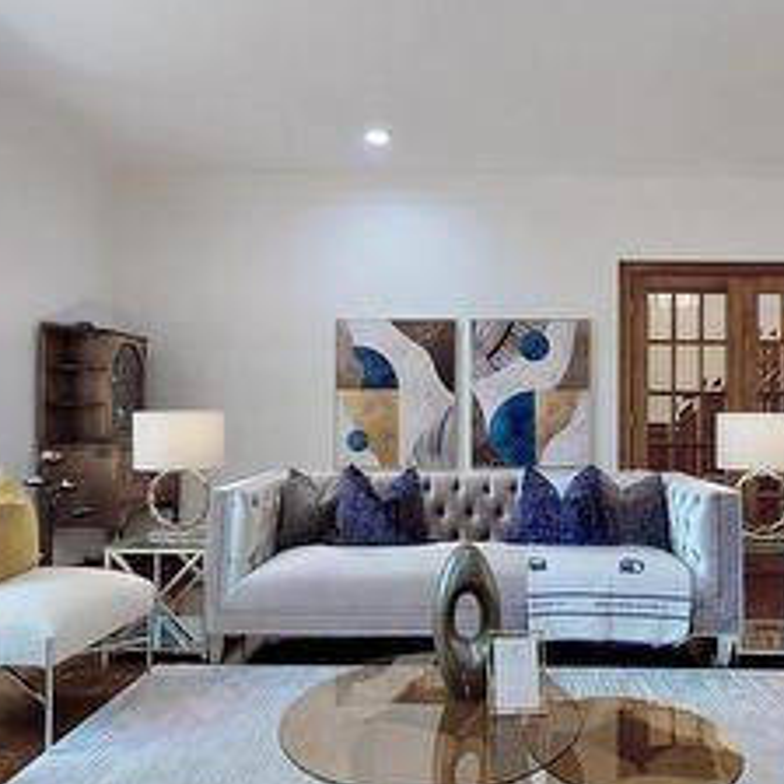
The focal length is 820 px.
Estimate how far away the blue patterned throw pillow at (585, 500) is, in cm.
400.4
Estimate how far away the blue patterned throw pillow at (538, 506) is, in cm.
405.9
